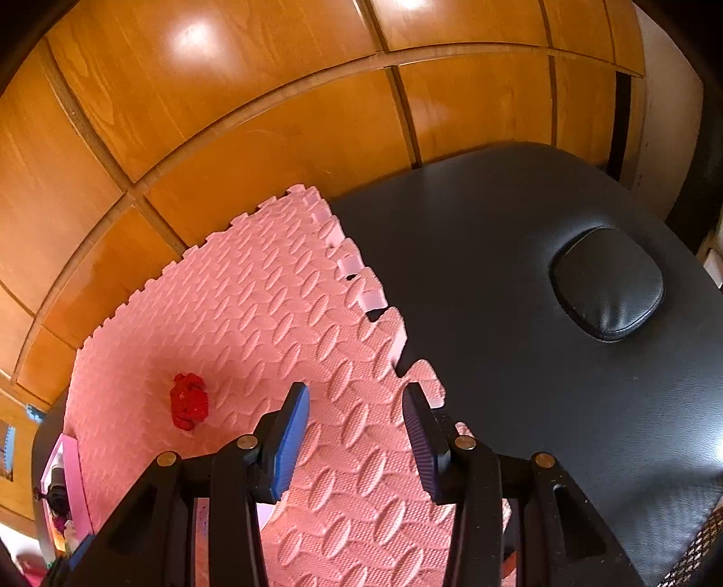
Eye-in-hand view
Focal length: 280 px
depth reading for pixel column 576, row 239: 20.8 cm
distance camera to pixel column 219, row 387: 20.0 cm
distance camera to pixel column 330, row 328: 19.9 cm
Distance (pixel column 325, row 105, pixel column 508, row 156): 26.2 cm
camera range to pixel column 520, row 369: 15.6 cm
